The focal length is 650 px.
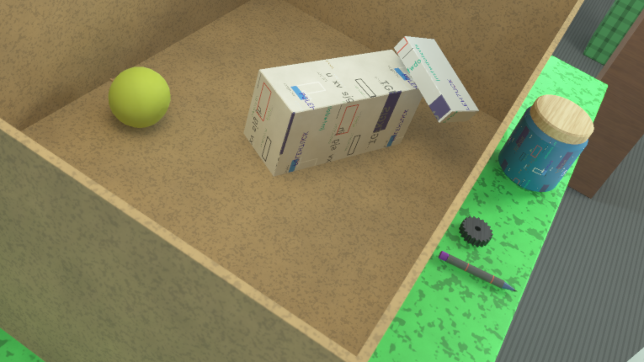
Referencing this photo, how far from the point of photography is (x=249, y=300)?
0.31 m

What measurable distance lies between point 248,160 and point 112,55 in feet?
0.61

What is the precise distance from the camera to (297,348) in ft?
1.02

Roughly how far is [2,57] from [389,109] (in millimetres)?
379

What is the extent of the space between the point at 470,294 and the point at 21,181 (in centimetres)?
43.7

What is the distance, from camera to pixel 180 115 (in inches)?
27.83

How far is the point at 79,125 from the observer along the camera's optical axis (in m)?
0.66

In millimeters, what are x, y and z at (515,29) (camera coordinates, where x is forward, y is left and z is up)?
(788, -238, 187)

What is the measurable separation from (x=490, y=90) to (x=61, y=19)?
528 millimetres

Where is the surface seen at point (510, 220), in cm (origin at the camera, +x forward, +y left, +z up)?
(73.6, -21.5, -4.5)

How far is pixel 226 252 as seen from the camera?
0.60m

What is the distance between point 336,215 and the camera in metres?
0.67

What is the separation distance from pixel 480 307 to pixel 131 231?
40.7 cm

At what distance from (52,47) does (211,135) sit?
0.587 ft

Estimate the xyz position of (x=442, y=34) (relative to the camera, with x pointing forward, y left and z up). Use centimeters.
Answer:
(84.0, -15.7, 19.2)

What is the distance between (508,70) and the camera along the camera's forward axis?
2.694 feet

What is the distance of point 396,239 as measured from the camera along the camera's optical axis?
0.66 m

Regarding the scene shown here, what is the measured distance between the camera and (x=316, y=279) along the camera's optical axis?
0.60m

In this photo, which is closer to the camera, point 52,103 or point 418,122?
point 52,103
